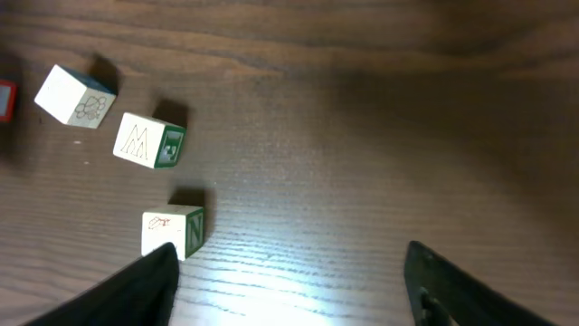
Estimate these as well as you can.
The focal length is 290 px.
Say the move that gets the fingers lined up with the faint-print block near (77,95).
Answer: left by 0.141 m and up by 0.031 m
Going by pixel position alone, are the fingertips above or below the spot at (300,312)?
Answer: above
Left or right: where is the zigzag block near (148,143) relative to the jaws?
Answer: left
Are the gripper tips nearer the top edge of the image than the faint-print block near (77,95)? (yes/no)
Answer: no
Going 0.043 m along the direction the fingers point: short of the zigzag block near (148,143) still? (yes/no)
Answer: yes
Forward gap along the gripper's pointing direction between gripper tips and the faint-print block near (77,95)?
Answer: 0.123 m
